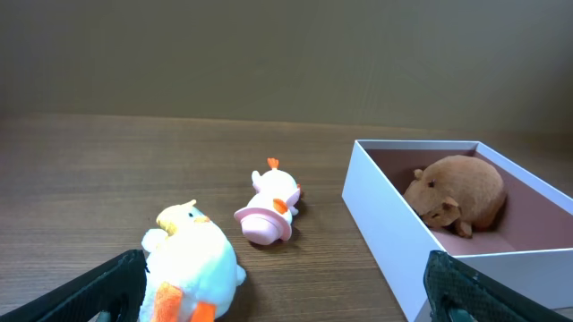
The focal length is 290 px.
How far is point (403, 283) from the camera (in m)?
0.264
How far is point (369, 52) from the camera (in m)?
0.576
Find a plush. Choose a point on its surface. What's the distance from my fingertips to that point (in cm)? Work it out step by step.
Where the fingertips would meet: pixel (284, 264), depth ≈ 9.5 cm
Plush: pixel (454, 195), depth ≈ 33.1 cm
Ahead = object depth - fingertip depth = 33.1 - 9.5 = 23.6 cm
Right of the fingertips ≈ 19.2 cm
Down from the fingertips ≈ 0.5 cm
Straight-line distance = sqrt(ahead^2 + right^2 + down^2) = sqrt(23.6^2 + 19.2^2 + 0.5^2) = 30.4 cm
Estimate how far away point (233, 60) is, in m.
0.556
